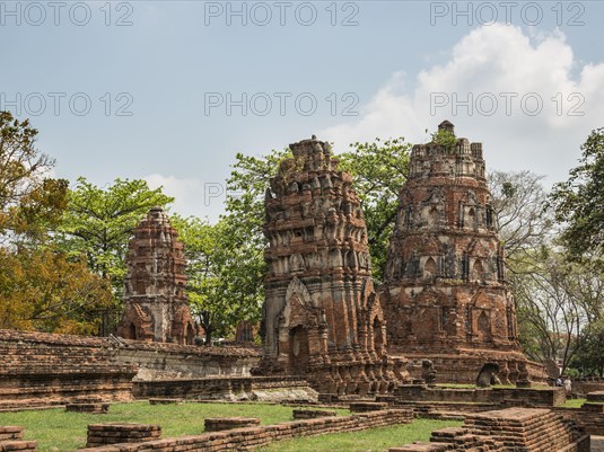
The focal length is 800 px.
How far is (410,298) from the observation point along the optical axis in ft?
131

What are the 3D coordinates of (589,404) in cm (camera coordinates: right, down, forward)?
(823, 510, 2281)

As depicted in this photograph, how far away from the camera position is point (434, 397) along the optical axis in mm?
26557

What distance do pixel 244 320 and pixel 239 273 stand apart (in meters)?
3.77

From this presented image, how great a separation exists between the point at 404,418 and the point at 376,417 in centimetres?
158

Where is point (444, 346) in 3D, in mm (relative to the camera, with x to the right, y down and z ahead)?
(6920, 5877, 38924)

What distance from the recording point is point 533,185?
1936 inches

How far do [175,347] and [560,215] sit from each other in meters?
14.4

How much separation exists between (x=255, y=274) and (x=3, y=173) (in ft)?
44.8

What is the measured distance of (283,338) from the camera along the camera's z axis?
27732 mm

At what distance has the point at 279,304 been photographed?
28.3 meters

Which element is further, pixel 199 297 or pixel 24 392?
pixel 199 297

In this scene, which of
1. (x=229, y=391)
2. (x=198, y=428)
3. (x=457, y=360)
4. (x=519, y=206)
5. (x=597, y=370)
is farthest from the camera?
(x=597, y=370)

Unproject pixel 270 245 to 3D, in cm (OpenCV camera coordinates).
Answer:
(-115, 70, 2929)

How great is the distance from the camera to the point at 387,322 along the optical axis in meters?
40.6

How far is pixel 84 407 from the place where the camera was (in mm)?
14063

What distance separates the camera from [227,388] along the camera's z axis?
70.3 ft

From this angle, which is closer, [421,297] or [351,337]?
[351,337]

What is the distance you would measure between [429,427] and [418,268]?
973 inches

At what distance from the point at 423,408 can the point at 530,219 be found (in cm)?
3249

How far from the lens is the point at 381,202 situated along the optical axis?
42219 millimetres

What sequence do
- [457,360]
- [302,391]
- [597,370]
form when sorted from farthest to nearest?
[597,370] > [457,360] > [302,391]
